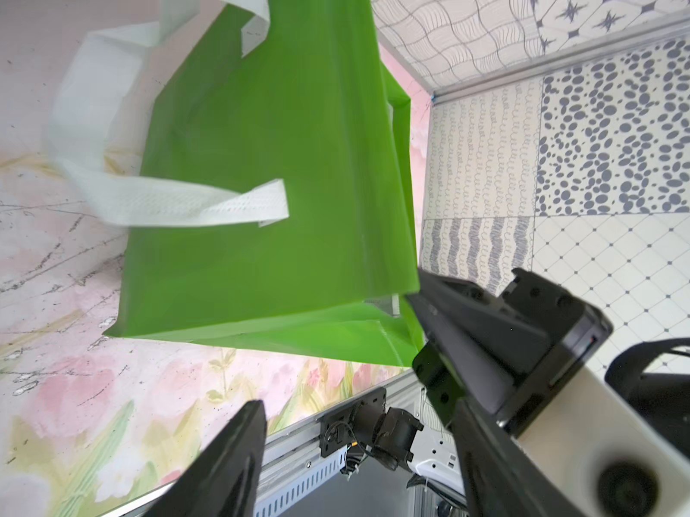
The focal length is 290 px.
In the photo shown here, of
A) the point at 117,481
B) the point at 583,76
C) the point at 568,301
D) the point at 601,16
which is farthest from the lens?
the point at 583,76

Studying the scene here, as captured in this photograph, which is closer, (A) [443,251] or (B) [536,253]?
(B) [536,253]

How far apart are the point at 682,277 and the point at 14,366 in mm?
935

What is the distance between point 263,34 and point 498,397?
0.236 m

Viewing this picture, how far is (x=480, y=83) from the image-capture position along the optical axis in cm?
74.8

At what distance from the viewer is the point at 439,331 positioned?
0.464 feet

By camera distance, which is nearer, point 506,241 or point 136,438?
point 136,438

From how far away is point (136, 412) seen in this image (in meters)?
0.339

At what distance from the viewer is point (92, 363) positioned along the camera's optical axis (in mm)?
308

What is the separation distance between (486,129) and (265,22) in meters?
0.744

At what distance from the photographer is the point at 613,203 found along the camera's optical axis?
57.0cm

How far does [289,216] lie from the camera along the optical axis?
15.5cm

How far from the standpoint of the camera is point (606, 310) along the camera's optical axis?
57.3cm

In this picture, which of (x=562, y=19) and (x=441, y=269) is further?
(x=441, y=269)

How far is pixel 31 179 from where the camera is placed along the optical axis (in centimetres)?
26.9

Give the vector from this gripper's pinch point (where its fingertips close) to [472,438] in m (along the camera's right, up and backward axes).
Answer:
(0.032, 0.000, 0.013)

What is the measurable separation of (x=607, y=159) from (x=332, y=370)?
0.701 m

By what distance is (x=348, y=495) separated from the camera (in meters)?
0.616

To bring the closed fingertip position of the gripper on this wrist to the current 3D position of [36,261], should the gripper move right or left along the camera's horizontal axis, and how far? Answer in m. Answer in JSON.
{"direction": "left", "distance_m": 0.281}

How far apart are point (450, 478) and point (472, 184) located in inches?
24.92

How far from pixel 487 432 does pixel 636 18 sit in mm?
841

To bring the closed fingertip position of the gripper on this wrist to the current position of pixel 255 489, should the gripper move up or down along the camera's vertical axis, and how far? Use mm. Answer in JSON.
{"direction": "down", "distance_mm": 17}

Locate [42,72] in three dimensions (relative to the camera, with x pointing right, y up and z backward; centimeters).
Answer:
(-26.7, 15.4, -26.8)

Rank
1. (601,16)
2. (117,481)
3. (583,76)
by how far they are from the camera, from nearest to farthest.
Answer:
(117,481)
(601,16)
(583,76)

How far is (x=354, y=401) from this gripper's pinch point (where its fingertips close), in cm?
56.1

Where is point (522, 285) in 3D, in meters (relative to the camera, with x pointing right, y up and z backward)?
(0.111, -0.016, -0.176)

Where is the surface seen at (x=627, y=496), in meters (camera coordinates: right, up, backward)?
(0.092, -0.072, -0.091)
